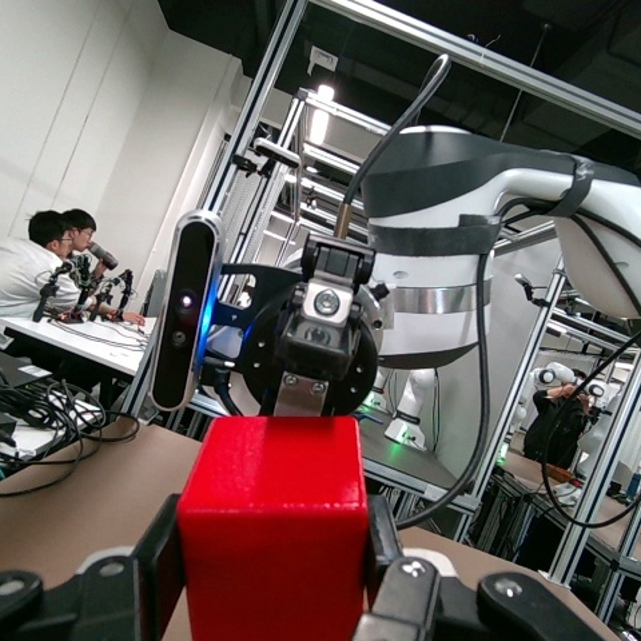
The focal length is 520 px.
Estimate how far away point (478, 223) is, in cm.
39.1
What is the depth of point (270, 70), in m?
1.32
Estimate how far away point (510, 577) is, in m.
0.11
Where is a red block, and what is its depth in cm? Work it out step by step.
Position in the image: (273, 524)
Edge pixels: (179, 528), (367, 528)
Size in pixels = 367 - 179 = 188 px
True size ≈ 4.7 cm
Distance from the camera = focal length × true size / size in pixels = 520 × 4.7 / 188 = 13.0 cm
